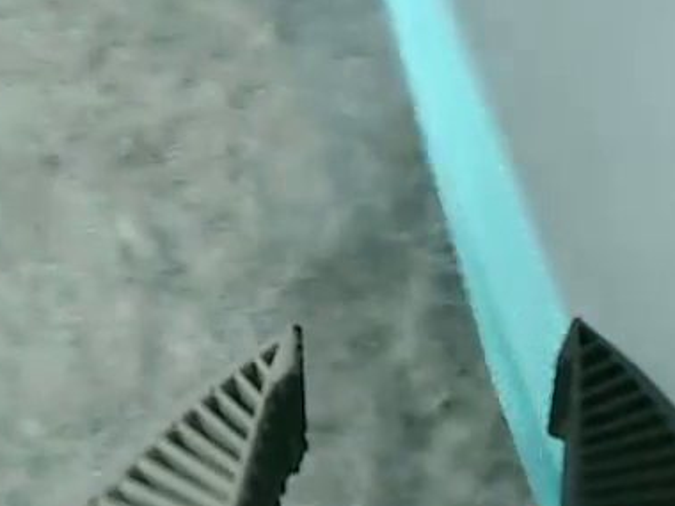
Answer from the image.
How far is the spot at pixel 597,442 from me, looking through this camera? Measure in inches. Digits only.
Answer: 3.7
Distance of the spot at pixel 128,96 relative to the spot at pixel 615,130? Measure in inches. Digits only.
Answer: 4.1
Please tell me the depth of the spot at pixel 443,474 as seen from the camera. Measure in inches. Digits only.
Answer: 6.1
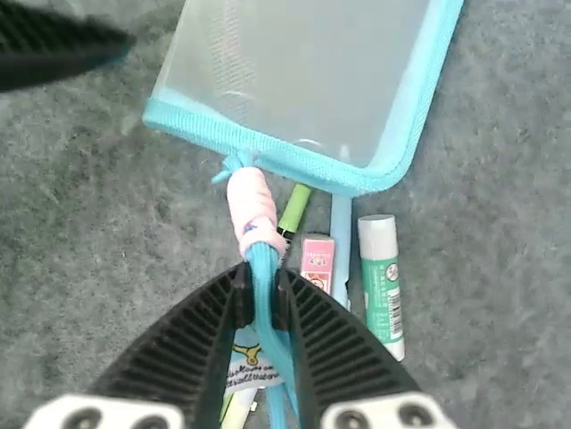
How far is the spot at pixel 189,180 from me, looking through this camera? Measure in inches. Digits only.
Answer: 8.4
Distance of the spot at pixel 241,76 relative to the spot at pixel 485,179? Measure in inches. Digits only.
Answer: 5.9
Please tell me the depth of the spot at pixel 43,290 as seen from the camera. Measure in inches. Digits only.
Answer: 8.4
